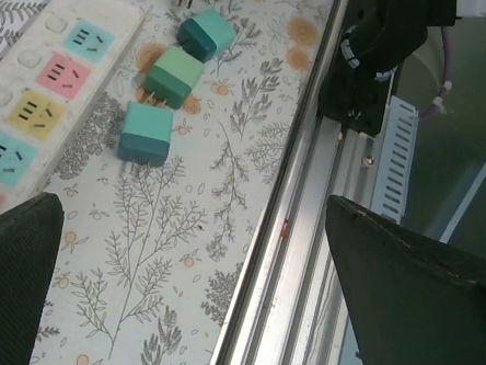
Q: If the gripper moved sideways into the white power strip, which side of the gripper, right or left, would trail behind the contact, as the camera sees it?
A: Right
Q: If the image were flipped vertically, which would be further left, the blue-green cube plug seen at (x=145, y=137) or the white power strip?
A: The white power strip
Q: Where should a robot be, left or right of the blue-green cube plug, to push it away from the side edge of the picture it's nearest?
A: Left
